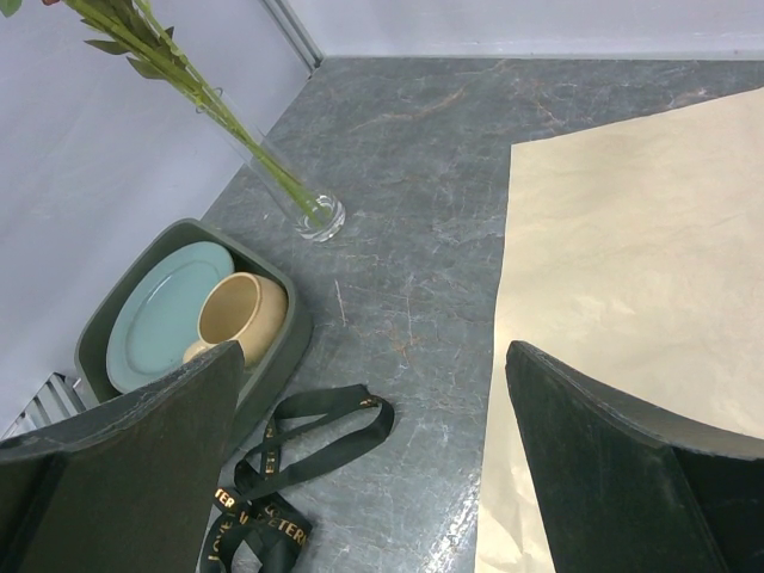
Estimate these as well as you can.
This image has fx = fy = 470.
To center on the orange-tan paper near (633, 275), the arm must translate right.
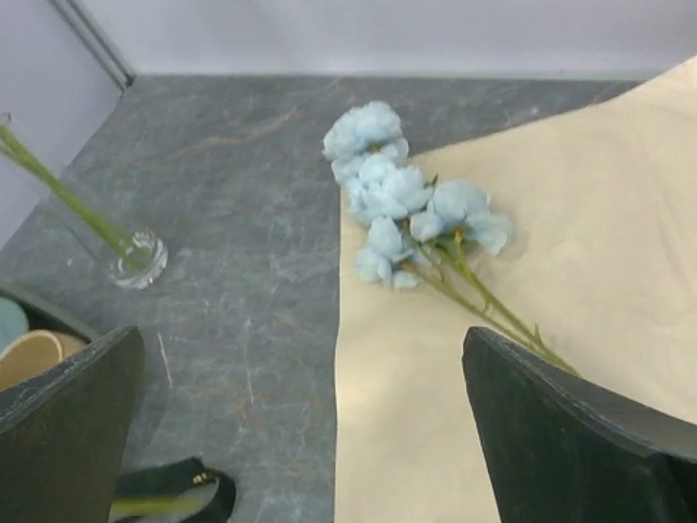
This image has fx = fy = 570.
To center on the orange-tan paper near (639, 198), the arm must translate right.
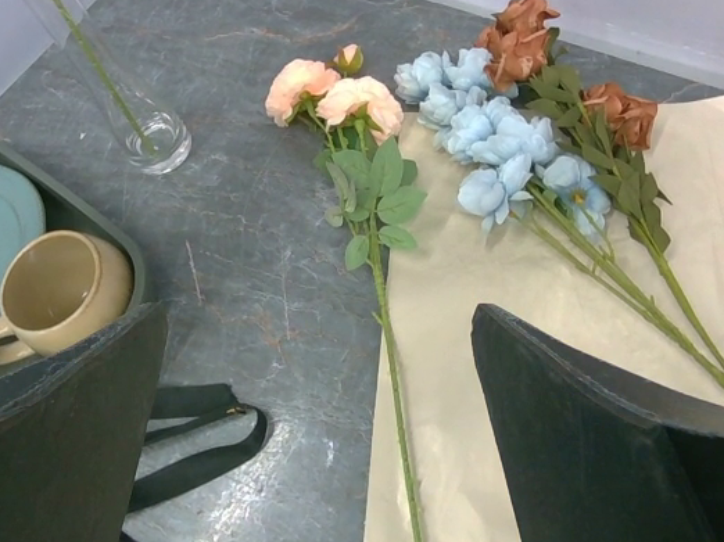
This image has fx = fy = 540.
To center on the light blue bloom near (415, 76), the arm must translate right.
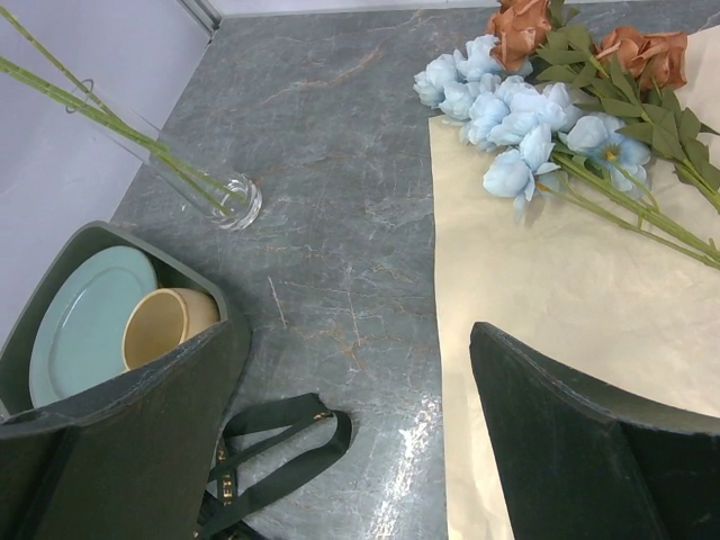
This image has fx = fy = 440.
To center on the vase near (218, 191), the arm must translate left.
